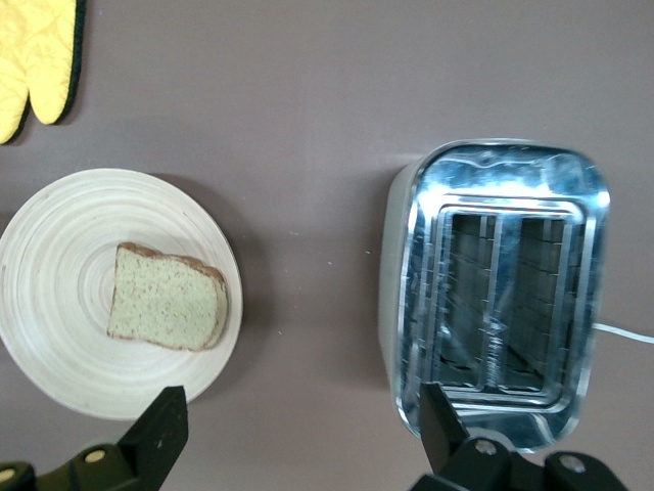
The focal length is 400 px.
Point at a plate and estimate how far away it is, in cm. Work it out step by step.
Position in the image: (59, 240)
Endpoints: (121, 170), (121, 418)
Size in the image = 418 - 170 = 248 px
Real size: about 30.4 cm
Depth = focal length * real size / size in the image = 400 * 30.4 / 248 = 49.0 cm
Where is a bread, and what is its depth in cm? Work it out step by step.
Position in the image: (169, 304)
Endpoints: (159, 345), (177, 255)
Size in the image = sqrt((177 - 159)^2 + (345 - 255)^2) = 92 px
Real size: about 11.1 cm
Depth = focal length * real size / size in the image = 400 * 11.1 / 92 = 48.3 cm
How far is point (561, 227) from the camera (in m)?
0.299
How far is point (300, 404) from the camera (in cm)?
51.2
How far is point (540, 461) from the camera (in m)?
0.502
